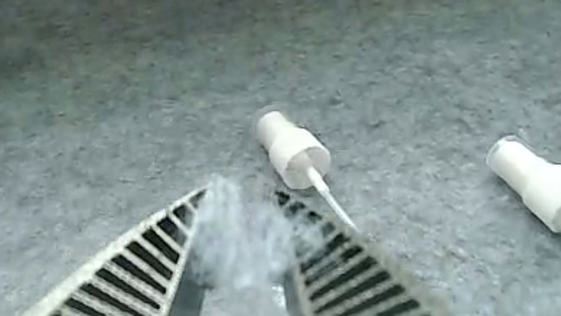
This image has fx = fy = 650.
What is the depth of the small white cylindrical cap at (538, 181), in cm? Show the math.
Physical size ≈ 1.9 cm
Endpoints: (522, 199), (555, 164)
Apparent size = √((555 − 522)² + (199 − 164)²) = 48 px
Distance from the camera = focal length × physical size / apparent size = 650 × 1.9 / 48 = 25.7 cm
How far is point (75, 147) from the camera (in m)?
0.318
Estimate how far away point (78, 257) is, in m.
0.264
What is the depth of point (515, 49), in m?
0.366
